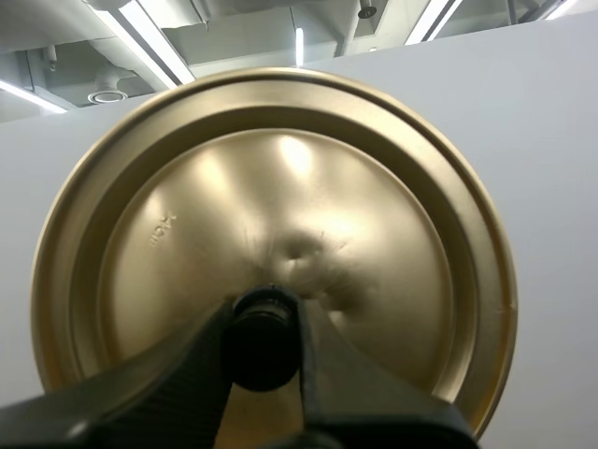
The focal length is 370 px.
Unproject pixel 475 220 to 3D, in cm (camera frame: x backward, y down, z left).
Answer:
(-15.9, -0.1, -7.4)

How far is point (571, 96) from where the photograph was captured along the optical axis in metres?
0.378

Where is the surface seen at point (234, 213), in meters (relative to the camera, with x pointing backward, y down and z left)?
(-0.166, -0.005, 0.033)

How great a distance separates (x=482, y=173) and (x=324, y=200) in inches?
10.73

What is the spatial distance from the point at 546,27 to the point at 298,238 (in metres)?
0.404

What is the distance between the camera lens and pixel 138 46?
2.193 metres

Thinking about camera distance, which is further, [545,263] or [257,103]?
[545,263]

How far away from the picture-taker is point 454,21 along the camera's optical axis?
3.473 metres

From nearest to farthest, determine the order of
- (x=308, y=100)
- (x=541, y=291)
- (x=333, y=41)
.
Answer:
1. (x=308, y=100)
2. (x=541, y=291)
3. (x=333, y=41)

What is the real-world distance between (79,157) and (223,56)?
2659 millimetres

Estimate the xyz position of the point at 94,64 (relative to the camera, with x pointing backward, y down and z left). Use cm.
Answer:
(-282.5, -125.3, 165.6)

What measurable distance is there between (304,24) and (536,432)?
119.11 inches

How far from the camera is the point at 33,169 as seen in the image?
0.402m

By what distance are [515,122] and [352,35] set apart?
10.162 feet

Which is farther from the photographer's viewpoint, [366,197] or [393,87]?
[393,87]

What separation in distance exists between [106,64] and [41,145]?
117.85 inches

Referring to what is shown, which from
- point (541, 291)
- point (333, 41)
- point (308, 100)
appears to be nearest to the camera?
point (308, 100)

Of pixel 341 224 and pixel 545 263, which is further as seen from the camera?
pixel 545 263

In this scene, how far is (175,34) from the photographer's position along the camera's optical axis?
7.905 feet

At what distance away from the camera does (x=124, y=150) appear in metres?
0.160

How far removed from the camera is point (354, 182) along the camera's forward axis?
0.168 m

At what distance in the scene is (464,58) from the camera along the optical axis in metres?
0.384

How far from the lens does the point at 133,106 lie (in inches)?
15.85
